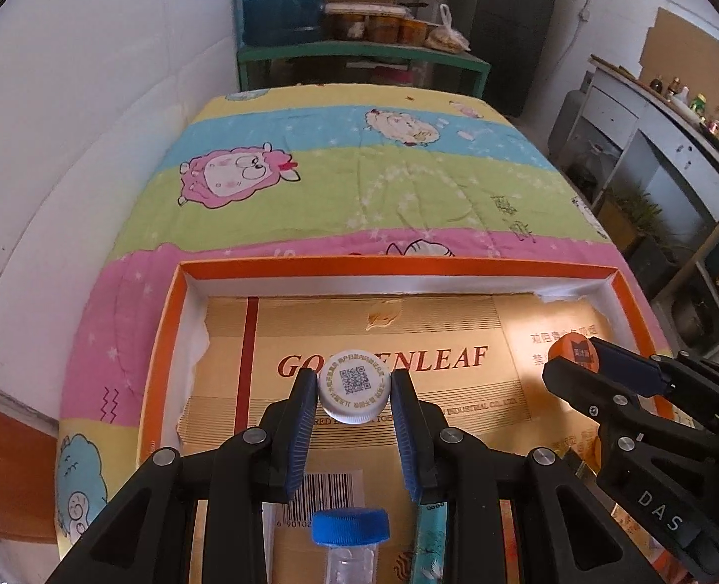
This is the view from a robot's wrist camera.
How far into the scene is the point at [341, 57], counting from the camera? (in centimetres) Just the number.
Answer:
127.7
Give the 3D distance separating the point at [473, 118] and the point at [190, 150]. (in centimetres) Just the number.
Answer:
39.2
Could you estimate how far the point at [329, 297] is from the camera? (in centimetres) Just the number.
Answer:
17.5
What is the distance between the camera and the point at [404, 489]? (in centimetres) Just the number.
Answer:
11.7
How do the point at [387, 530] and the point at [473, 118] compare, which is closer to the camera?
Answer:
point at [387, 530]
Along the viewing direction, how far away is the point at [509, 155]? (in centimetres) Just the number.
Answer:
32.3
